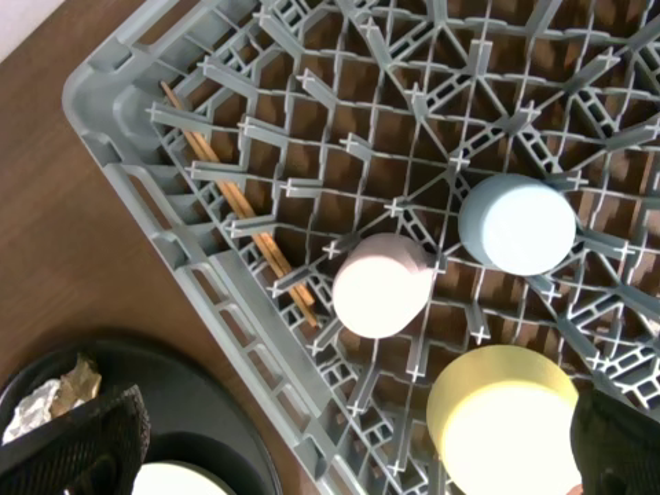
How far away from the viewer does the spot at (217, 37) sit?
Its depth is about 39.8 cm.

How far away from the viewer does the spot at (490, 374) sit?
Its depth is about 31.2 cm.

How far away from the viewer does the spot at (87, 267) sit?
Its depth is about 48.3 cm.

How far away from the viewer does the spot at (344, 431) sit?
Its depth is about 39.5 cm.

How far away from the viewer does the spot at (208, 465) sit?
Its depth is about 47.0 cm.

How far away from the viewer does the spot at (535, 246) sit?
Its depth is about 26.8 cm.

